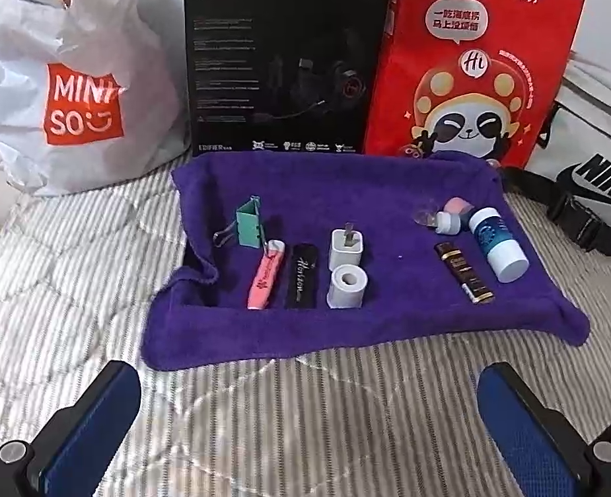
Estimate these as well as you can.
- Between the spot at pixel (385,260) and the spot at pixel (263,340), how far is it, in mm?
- about 148 millimeters
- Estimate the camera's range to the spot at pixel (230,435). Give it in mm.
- about 260 millimeters
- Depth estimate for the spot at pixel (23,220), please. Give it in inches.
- about 15.3 inches
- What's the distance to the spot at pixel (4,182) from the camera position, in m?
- about 0.565 meters
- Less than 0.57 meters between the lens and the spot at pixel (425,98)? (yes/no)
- yes
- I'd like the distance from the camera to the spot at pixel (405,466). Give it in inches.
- about 9.8 inches
